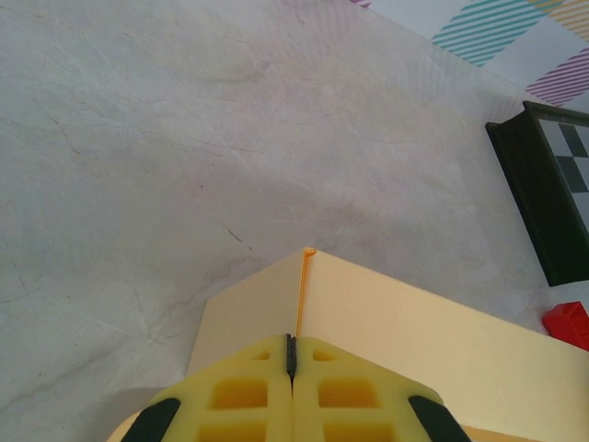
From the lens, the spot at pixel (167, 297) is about 18 cm away.
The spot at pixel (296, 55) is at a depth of 28 cm.
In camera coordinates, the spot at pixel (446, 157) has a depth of 33 cm.
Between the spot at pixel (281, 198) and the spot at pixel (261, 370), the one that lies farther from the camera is the spot at pixel (281, 198).
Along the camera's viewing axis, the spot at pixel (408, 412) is 6 cm out.
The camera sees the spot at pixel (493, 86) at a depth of 43 cm.
